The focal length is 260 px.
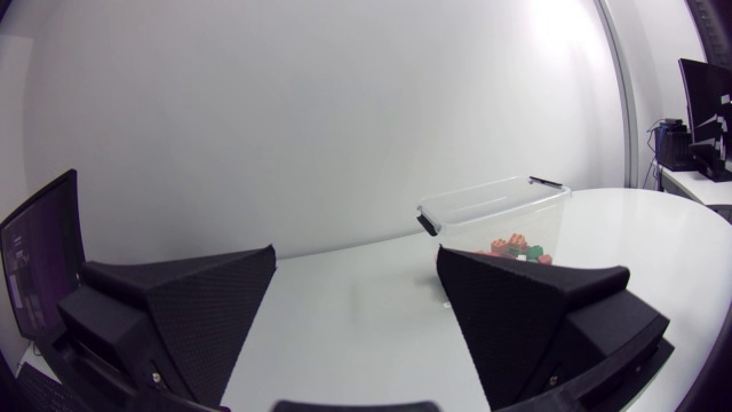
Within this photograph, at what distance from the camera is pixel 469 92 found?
741mm

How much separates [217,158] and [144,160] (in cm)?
34.0

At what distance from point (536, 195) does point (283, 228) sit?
0.72 meters

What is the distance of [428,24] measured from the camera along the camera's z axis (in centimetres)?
69.4

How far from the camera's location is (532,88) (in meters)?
0.74

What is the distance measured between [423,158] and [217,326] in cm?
76.7

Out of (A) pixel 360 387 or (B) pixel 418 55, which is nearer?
(A) pixel 360 387

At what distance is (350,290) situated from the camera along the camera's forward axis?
558 millimetres

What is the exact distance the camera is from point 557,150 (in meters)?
0.79

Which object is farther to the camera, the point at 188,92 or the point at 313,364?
the point at 188,92

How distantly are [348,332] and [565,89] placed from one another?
1146 mm

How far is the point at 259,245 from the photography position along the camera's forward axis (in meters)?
0.80

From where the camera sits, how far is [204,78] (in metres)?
0.69

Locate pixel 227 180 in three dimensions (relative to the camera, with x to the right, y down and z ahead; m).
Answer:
(-0.407, -0.020, 0.754)

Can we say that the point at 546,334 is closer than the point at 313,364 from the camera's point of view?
Yes

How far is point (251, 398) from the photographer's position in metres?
0.27

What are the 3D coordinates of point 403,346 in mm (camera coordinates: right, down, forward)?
(77, 256, 355)
